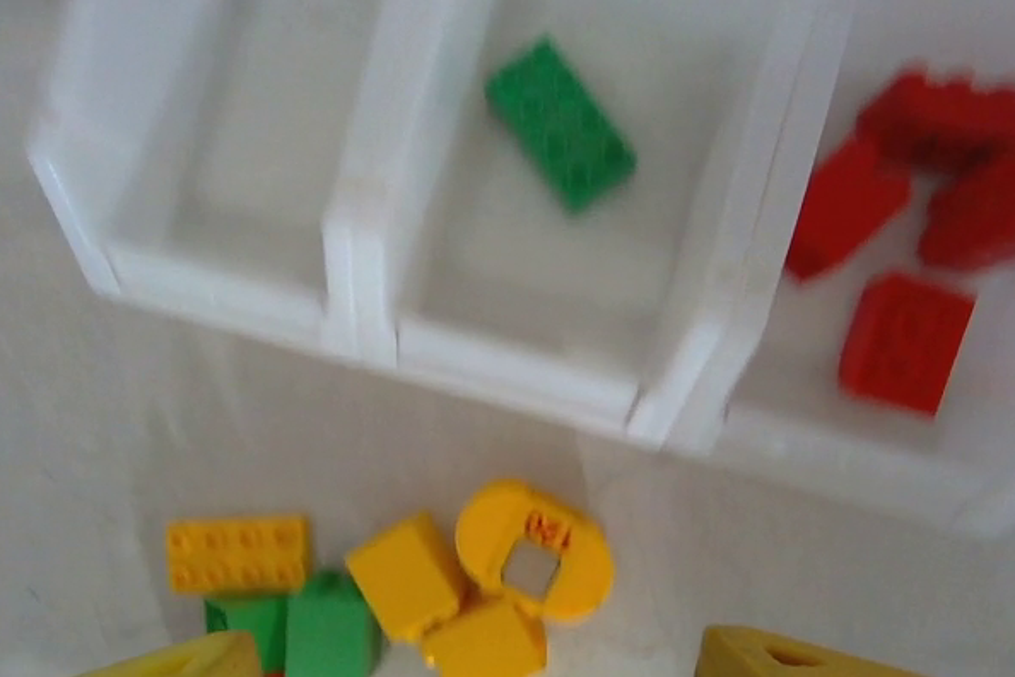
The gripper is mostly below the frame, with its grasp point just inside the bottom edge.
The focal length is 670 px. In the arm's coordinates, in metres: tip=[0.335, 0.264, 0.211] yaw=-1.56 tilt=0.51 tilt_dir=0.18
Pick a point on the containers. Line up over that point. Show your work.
Containers: pixel (363, 257)
Where the gripper would land: (514, 523)
Gap right in the picture ≈ -0.047 m
Gap up in the picture ≈ 0.093 m
Picture right, in the arm's axes = (cos(yaw), sin(yaw)) = (cos(-1.56), sin(-1.56)) = (0.011, -1.000)
Picture up, in the arm's axes = (-sin(yaw), cos(yaw)) = (1.000, 0.011)
Move = gap right × picture right + gap up × picture up = -0.047 × (0.011, -1.000) + 0.093 × (1.000, 0.011) = (0.092, 0.048) m
New position = tip + move = (0.335, 0.264) + (0.092, 0.048) = (0.427, 0.312) m
Distance to move = √(0.092² + 0.048²) = 0.104 m
Lined up to begin with (within 0.02 m)? 0.104 ≥ 0.02, so no
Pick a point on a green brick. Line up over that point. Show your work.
Green brick: pixel (559, 125)
Where the gripper would land: (514, 523)
Gap right in the picture ≈ 0.020 m
Gap up in the picture ≈ 0.155 m
Picture right, in the arm's axes = (cos(yaw), sin(yaw)) = (cos(-1.56), sin(-1.56)) = (0.011, -1.000)
Picture up, in the arm's axes = (-sin(yaw), cos(yaw)) = (1.000, 0.011)
Move = gap right × picture right + gap up × picture up = 0.020 × (0.011, -1.000) + 0.155 × (1.000, 0.011) = (0.155, -0.018) m
New position = tip + move = (0.335, 0.264) + (0.155, -0.018) = (0.490, 0.246) m
Distance to move = √(0.155² + (-0.018)²) = 0.156 m
Lined up to begin with (within 0.02 m)? 0.156 ≥ 0.02, so no
